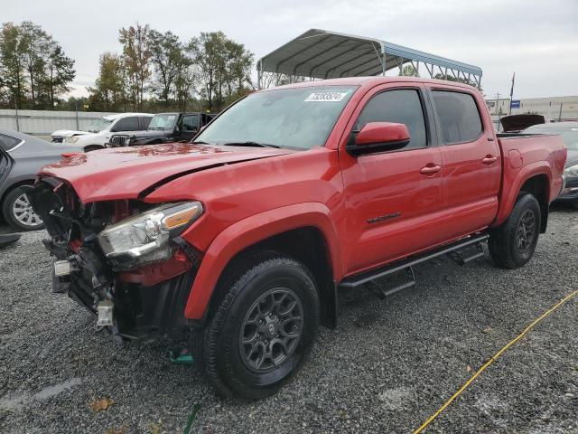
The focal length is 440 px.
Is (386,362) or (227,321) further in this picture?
(386,362)

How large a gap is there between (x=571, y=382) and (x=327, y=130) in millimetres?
2166

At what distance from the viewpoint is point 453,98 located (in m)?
3.89

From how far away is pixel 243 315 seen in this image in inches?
89.5

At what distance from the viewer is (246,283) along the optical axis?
2.26 meters

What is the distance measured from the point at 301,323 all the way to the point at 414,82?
215cm

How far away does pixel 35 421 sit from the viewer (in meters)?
2.31

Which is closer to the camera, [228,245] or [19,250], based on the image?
[228,245]

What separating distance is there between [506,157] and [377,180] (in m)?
1.98

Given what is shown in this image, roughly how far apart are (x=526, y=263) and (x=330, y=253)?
3.39 meters

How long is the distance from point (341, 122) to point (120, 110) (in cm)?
4631

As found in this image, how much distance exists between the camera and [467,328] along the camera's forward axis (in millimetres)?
3387

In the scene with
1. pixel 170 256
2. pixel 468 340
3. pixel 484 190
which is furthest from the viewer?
pixel 484 190

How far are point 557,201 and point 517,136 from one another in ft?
15.6

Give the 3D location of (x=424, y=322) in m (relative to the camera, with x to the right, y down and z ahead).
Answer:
(1.09, 0.84, 3.49)

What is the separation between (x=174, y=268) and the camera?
209 centimetres

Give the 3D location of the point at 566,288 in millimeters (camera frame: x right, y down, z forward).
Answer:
(2668, 690, 4184)

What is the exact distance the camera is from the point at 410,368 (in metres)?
2.82

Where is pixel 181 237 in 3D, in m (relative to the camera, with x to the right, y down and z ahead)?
(-0.50, 0.09, 2.03)

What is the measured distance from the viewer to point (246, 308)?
2277 millimetres

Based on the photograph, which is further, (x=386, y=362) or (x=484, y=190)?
(x=484, y=190)

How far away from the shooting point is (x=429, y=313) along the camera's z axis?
144 inches

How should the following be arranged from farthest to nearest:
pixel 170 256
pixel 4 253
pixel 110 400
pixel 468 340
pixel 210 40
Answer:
pixel 210 40 → pixel 4 253 → pixel 468 340 → pixel 110 400 → pixel 170 256
